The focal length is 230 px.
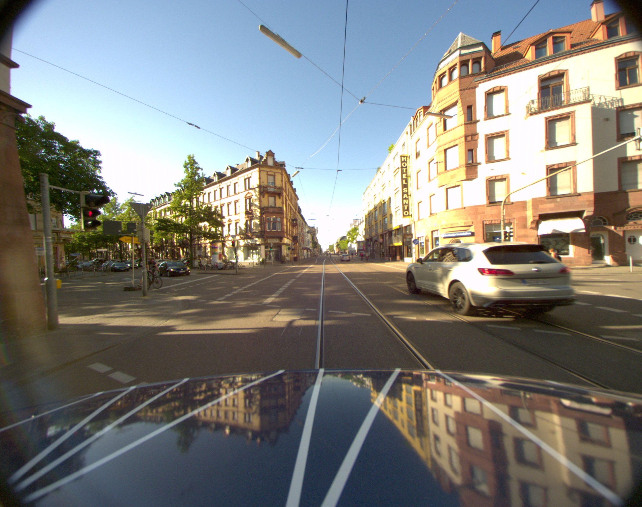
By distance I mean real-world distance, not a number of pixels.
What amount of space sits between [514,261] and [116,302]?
42.9 feet

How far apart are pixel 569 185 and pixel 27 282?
88.3 ft

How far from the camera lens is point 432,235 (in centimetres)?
2343

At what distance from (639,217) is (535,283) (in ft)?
76.1

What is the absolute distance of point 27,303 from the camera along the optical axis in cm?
459

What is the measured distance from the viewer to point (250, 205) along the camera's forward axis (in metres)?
38.5

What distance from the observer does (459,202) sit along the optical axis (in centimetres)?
1977

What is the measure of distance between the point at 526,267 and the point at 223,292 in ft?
35.9

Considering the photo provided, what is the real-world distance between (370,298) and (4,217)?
30.0 feet

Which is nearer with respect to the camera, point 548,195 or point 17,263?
point 17,263

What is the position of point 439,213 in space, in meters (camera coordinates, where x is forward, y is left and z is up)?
(21.57, -11.21, 4.06)

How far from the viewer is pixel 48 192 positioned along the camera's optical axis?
507 centimetres

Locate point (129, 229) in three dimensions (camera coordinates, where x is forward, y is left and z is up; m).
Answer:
(9.60, 8.20, 1.12)

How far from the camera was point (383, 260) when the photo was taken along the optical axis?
41.2 m

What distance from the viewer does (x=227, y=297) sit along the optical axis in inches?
376

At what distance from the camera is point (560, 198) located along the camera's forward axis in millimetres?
16126

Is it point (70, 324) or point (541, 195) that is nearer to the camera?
point (70, 324)

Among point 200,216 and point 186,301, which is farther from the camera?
point 200,216

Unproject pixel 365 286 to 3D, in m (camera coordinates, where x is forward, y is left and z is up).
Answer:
(11.11, -2.12, -1.49)

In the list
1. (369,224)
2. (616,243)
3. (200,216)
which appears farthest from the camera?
(369,224)

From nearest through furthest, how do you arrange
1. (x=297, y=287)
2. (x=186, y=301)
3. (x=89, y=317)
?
(x=89, y=317), (x=186, y=301), (x=297, y=287)

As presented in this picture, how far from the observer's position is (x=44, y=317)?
491cm

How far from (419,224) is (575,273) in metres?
24.2
